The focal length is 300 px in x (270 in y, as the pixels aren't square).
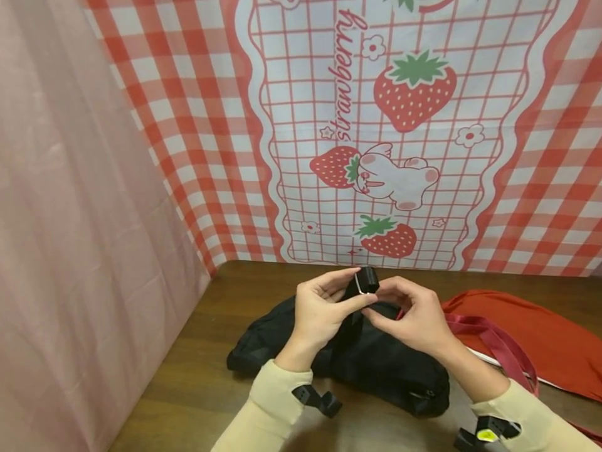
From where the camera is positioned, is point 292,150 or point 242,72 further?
point 292,150

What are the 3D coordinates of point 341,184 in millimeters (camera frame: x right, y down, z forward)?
(86, -99, 651)

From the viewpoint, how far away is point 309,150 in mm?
606

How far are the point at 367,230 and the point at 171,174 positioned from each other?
46.4 cm

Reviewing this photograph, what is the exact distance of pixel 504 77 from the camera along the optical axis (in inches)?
18.32

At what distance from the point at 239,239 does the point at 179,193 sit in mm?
219

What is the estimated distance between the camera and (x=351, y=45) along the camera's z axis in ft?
1.503

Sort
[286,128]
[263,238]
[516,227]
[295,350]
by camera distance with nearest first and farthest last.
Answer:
[295,350]
[286,128]
[516,227]
[263,238]

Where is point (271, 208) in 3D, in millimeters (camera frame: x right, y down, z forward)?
(-73, -48, 734)

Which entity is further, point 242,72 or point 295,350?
point 242,72

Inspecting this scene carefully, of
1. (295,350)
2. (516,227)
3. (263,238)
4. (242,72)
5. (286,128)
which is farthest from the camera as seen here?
(263,238)

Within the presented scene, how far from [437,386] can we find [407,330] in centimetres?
20.9

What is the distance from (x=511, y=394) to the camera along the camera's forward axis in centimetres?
37.4

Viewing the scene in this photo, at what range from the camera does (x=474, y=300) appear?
650 millimetres

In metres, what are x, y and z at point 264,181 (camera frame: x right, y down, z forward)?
(-0.081, -0.109, 0.681)

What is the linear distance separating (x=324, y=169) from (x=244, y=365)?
0.452 metres

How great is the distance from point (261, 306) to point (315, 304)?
374 millimetres

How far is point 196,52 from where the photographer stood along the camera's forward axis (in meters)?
0.514

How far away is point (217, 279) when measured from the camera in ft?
2.840

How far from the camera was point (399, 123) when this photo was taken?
52.9 cm

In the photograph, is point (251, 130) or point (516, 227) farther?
point (516, 227)

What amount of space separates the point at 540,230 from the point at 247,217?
0.665 meters

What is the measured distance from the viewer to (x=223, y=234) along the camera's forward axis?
0.831m
